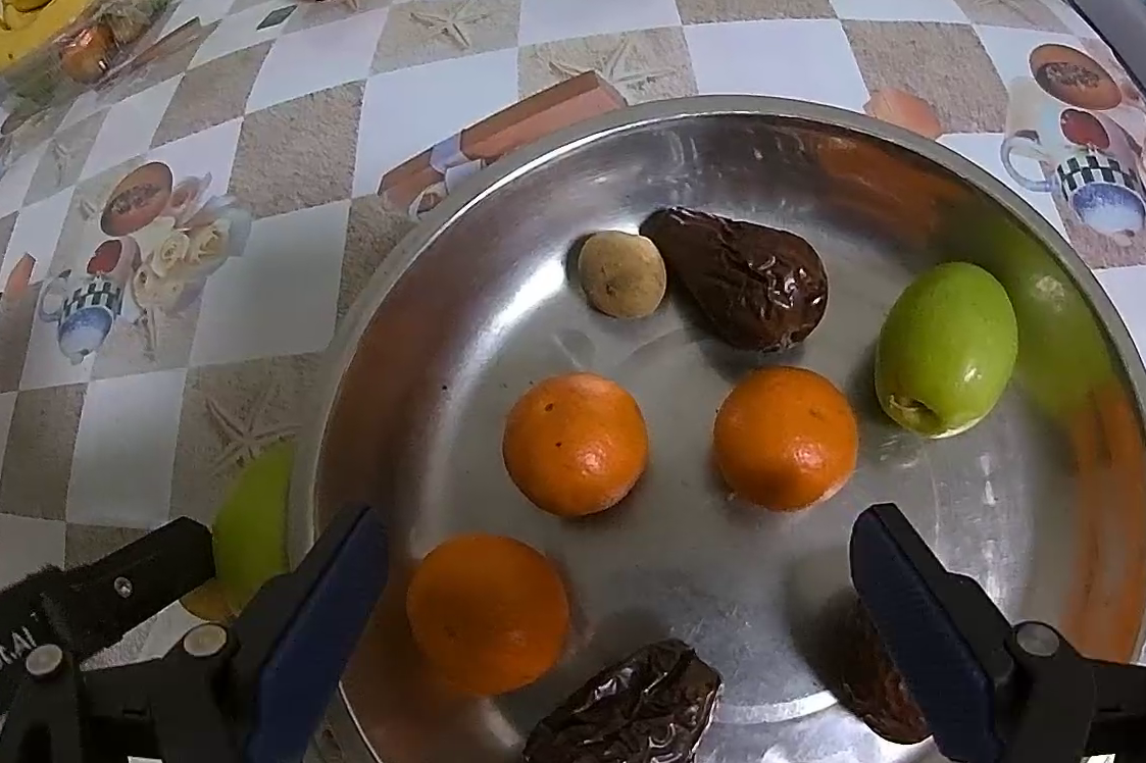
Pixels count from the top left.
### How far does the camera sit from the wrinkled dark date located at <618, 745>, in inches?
around 4.4 inches

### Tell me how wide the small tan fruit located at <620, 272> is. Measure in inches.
around 1.0 inches

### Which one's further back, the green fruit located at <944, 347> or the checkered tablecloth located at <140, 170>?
the checkered tablecloth

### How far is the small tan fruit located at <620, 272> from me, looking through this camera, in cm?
around 17.0 centimetres

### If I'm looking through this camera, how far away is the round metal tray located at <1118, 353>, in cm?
around 13.2 centimetres

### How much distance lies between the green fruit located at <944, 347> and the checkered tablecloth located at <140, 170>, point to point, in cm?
around 33.7 centimetres

